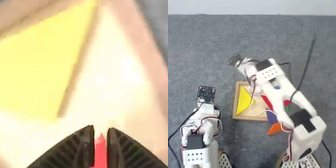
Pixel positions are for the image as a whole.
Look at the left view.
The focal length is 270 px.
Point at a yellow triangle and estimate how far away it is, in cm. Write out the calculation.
Location: (22, 74)
Edges: (7, 32), (50, 120)
Span in the image = sqrt((50 - 7)**2 + (120 - 32)**2) = 98 px
Physical span ~ 4.9 cm
Distance from the camera = focal length * physical span / span in the image = 270 * 4.9 / 98 = 13.5 cm
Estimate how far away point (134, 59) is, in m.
0.14
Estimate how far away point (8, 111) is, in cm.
15.2
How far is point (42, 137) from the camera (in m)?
0.16
